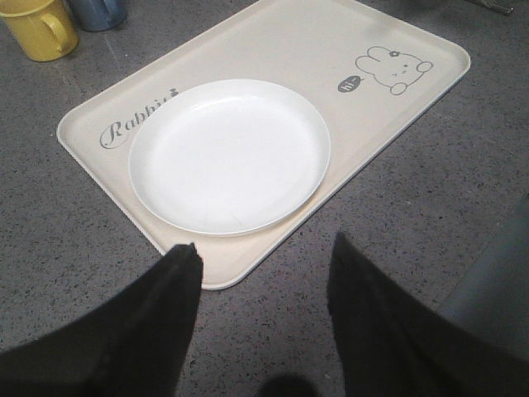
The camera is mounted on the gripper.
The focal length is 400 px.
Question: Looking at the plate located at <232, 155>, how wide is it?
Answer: Maybe 18.1 centimetres.

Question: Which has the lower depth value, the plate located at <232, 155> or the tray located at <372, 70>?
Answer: The plate, it seems.

